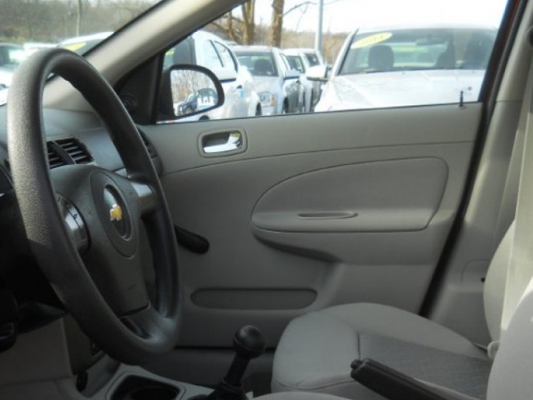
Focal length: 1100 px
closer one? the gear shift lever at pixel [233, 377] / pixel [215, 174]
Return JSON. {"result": "gear shift lever at pixel [233, 377]"}
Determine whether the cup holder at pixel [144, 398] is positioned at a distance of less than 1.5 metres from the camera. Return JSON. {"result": false}
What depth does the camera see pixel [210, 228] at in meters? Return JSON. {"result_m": 2.29}
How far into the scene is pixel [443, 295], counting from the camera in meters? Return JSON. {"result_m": 2.23}
